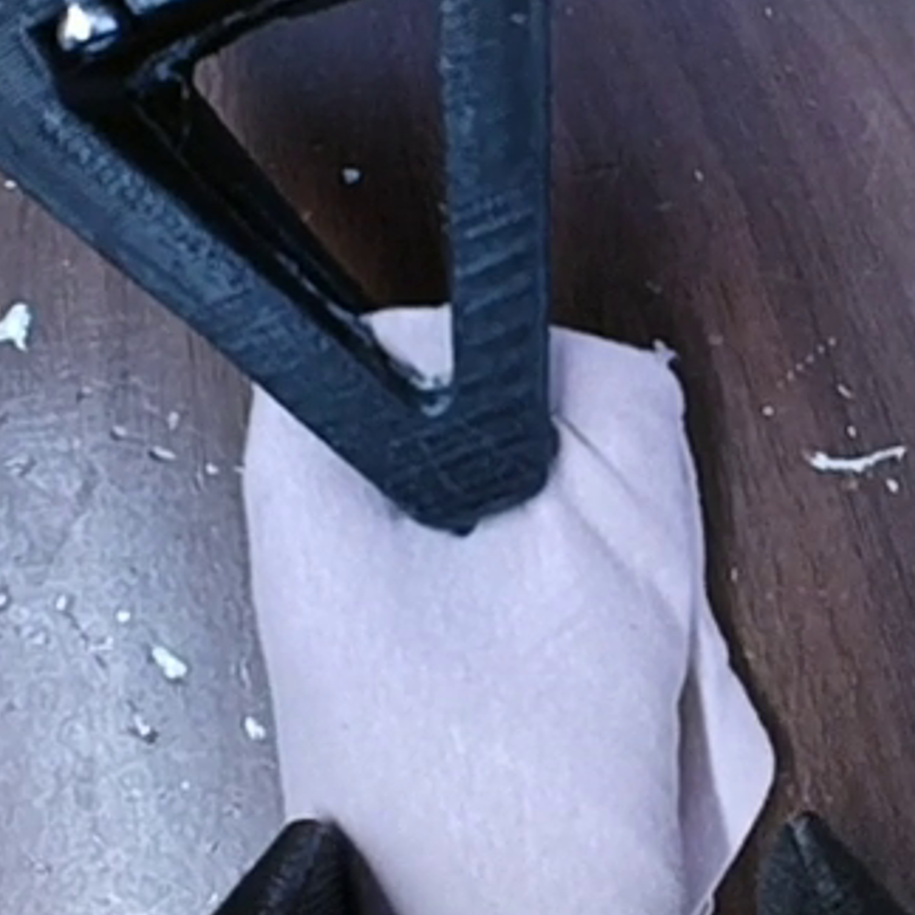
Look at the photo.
From the fingertips, how would one move along the gripper's axes to arrive at the roll at (501,727)?
0.006m to the left, 0.013m up and 0.009m forward

